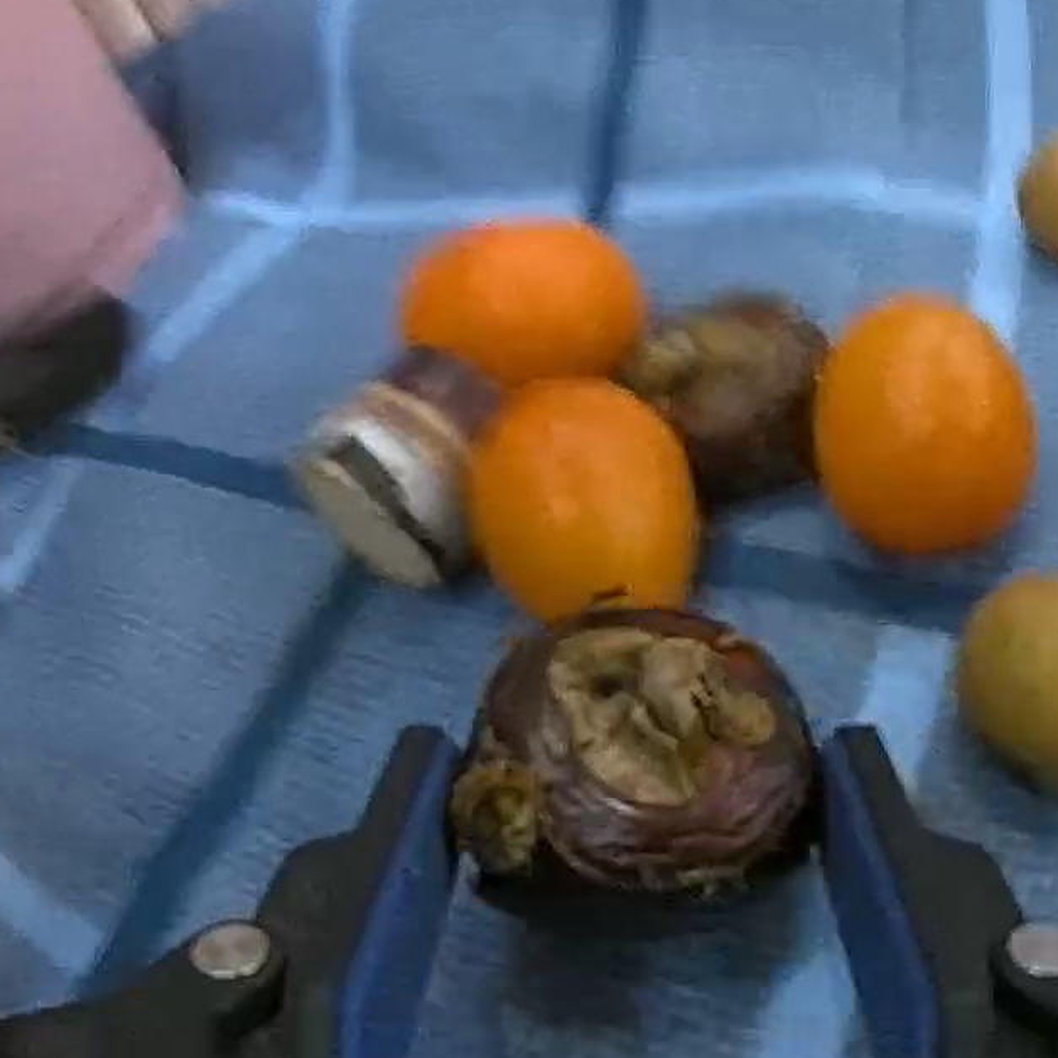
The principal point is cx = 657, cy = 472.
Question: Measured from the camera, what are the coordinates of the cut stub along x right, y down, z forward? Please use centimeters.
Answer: (-3.7, -0.5, 16.2)

